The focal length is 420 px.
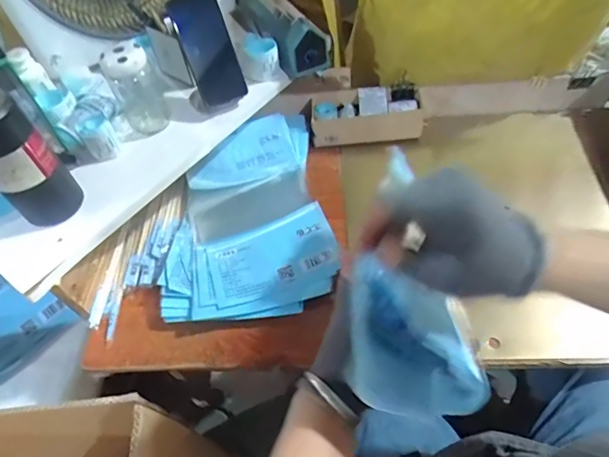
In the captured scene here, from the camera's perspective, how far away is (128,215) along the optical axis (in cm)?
62.4

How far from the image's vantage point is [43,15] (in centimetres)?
68.8

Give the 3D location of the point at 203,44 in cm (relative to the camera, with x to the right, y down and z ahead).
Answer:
(-15.7, -28.6, 64.5)

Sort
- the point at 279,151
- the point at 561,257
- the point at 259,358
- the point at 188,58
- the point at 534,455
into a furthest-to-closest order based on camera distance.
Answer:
the point at 279,151, the point at 188,58, the point at 259,358, the point at 534,455, the point at 561,257

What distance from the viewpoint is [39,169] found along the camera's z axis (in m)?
0.518

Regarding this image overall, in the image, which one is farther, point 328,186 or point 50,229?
point 328,186

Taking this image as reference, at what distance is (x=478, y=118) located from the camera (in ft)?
2.752

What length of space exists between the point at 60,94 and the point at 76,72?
0.094m

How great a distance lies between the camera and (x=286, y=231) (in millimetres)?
663

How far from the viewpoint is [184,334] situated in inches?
23.50

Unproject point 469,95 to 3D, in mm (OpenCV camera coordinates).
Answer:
(307, -248, 774)

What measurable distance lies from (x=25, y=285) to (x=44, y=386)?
33.1 cm

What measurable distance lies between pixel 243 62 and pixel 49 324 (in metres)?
0.605

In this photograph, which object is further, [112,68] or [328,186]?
[328,186]

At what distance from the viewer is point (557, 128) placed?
2.517 feet

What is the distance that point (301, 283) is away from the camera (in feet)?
1.980

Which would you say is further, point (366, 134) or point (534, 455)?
point (366, 134)

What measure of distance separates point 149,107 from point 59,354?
48.5 cm

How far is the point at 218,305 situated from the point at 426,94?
562 millimetres

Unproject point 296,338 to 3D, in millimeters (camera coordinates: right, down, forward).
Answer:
(-10, 154, 579)

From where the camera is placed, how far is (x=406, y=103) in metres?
0.757

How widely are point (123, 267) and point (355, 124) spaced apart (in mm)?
467

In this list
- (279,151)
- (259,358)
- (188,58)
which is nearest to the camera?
(259,358)
